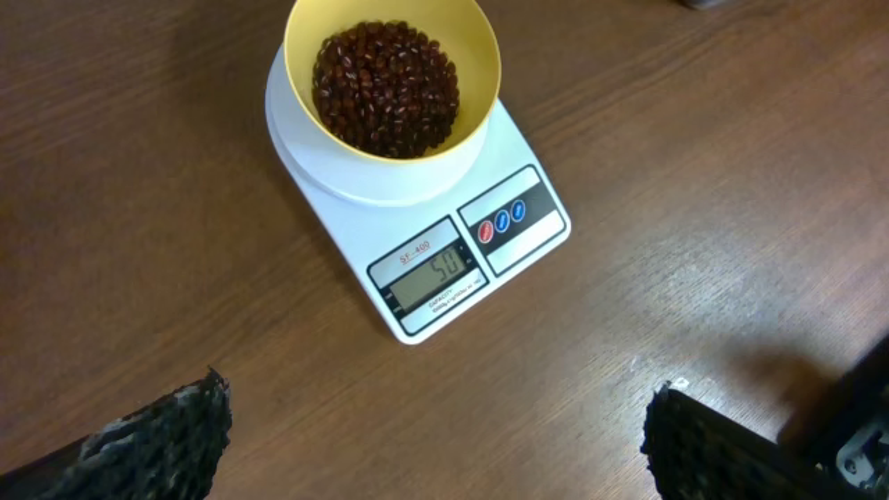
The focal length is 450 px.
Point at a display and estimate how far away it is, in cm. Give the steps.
Pixel: (442, 268)
Endpoints: (396, 298), (458, 257)
Span in pixels = sqrt((458 - 396)^2 + (298 - 257)^2) = 74 px
Actual span ≈ 5.1 cm
Depth = focal length * actual span / span in pixels = 450 * 5.1 / 74 = 31.0 cm
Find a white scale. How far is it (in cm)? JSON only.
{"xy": [439, 224], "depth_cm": 30.7}
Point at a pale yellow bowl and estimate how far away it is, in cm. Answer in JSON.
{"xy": [459, 27], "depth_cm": 27.8}
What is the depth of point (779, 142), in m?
0.407
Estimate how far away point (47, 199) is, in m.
0.278
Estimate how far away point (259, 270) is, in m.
0.300
